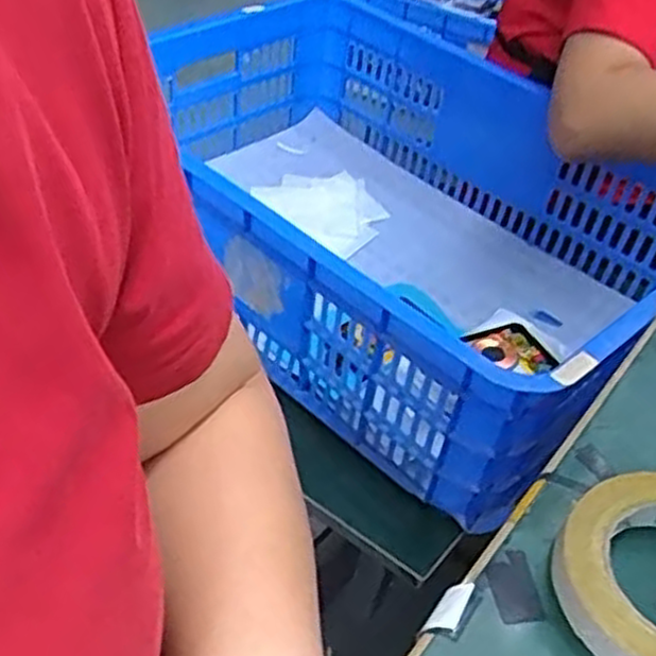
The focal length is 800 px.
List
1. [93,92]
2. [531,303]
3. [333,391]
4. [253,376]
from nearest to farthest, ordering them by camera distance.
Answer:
[93,92], [253,376], [333,391], [531,303]

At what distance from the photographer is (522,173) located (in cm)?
95.9

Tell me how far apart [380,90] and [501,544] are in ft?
2.563

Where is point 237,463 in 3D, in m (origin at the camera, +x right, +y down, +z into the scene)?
(-0.040, 0.060, 0.350)

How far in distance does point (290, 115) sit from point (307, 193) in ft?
0.595

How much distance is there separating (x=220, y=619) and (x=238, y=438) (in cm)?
9.1

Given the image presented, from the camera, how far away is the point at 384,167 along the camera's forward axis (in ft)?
3.578

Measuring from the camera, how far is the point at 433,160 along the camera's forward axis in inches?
40.93

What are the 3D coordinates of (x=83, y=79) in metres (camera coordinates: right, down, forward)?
(-0.068, -0.068, 0.225)

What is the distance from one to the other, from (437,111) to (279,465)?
0.743m

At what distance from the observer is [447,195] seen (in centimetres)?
103.2

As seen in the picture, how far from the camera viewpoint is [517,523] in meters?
0.403

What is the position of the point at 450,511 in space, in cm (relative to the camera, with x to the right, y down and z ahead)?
(10.1, 15.2, 65.9)

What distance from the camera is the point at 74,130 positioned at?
0.223 meters

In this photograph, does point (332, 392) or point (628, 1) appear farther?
point (628, 1)

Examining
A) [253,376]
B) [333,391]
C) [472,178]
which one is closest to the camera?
[253,376]

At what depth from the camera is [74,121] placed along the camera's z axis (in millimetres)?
223

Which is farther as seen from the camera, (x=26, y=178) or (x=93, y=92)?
(x=93, y=92)

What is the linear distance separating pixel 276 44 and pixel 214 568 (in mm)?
904

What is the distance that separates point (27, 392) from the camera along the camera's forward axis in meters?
0.199

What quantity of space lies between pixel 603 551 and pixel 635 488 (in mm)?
41

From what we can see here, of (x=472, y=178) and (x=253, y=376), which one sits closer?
(x=253, y=376)

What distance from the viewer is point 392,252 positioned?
0.946 meters
